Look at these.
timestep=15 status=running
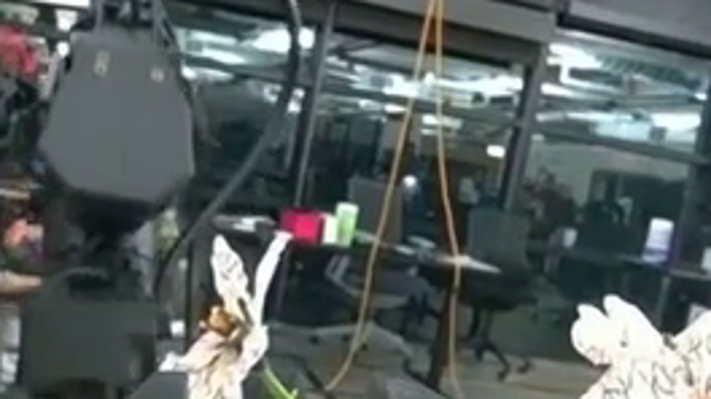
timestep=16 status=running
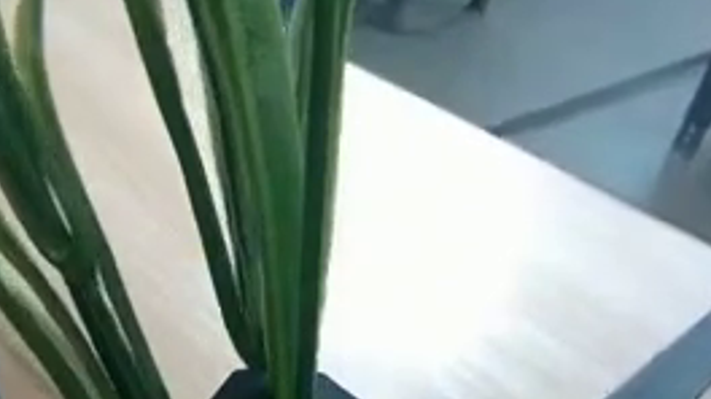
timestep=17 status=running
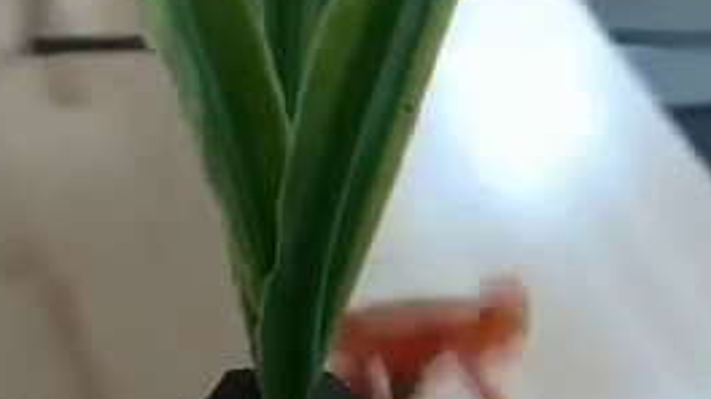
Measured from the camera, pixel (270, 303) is 0.10 m away.
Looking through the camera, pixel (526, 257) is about 0.30 m away.
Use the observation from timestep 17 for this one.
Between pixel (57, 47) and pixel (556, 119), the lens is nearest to pixel (556, 119).
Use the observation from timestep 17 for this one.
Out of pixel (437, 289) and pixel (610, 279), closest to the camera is pixel (437, 289).
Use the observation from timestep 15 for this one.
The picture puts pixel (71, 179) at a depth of 0.33 m.
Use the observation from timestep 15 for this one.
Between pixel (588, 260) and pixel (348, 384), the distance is 1.80 m.
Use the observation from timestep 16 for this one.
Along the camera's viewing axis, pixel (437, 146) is 0.33 m out.
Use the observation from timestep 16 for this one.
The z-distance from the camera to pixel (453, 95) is 3.05 m.
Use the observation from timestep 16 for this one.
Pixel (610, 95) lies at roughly 3.29 m from the camera.
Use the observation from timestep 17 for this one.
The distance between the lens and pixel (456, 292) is 0.28 m.
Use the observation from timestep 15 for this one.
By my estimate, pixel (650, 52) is 5.72 m from the camera.
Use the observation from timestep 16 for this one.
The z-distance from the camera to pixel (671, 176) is 2.82 m.
